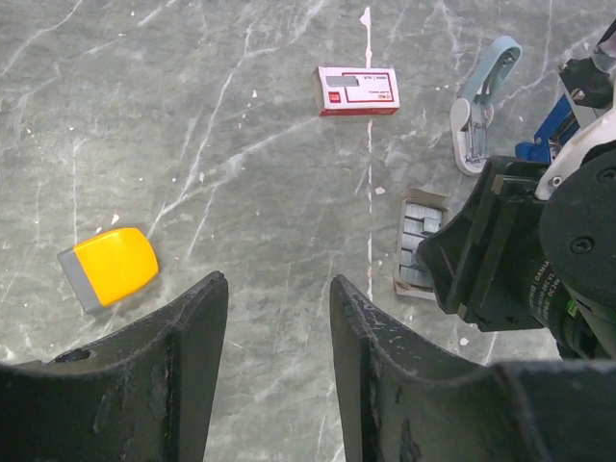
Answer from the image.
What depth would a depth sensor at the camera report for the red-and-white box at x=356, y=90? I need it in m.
0.341
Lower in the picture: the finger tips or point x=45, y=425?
point x=45, y=425
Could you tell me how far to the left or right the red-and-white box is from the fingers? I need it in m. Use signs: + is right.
+0.055
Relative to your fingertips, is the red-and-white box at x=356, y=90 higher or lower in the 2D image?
higher
